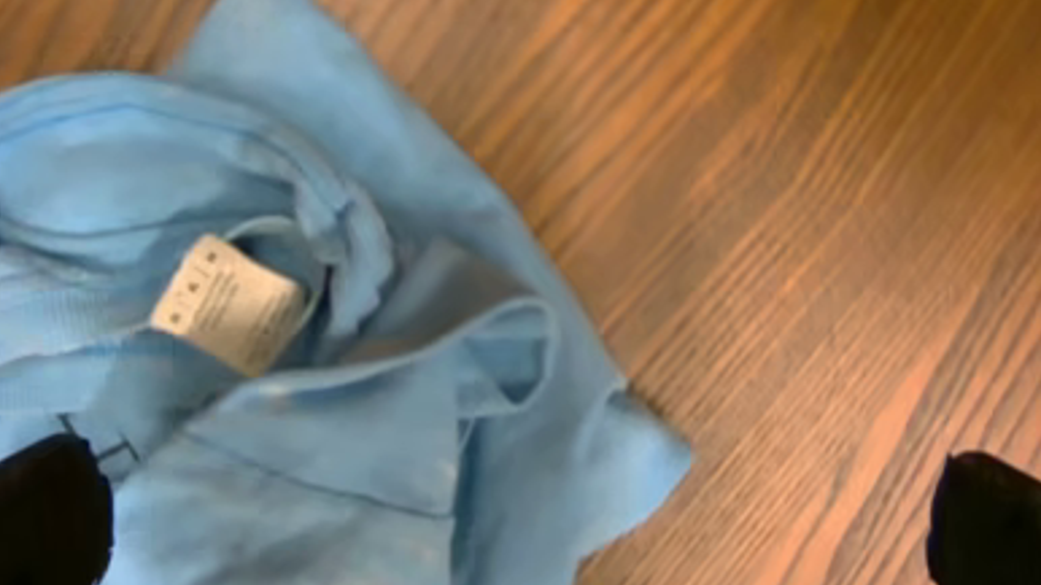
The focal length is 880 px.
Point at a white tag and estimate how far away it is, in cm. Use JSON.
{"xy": [233, 305], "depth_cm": 21.1}
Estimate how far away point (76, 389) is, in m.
0.222
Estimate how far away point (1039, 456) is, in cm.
28.7
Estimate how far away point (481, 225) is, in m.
0.244
